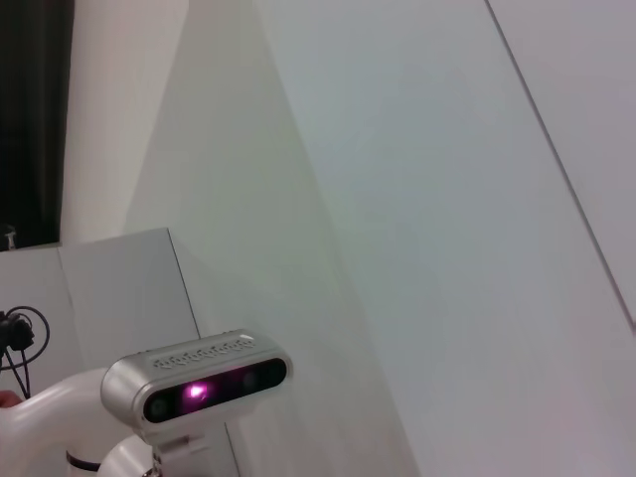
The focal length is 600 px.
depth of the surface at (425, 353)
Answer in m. 0.76
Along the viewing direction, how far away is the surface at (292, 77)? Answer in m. 0.98
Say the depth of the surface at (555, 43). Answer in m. 0.53
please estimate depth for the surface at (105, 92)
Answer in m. 2.51
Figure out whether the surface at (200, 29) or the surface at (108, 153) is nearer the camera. surface at (200, 29)
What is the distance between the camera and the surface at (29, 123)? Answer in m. 3.84
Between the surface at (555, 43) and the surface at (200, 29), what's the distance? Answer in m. 1.07
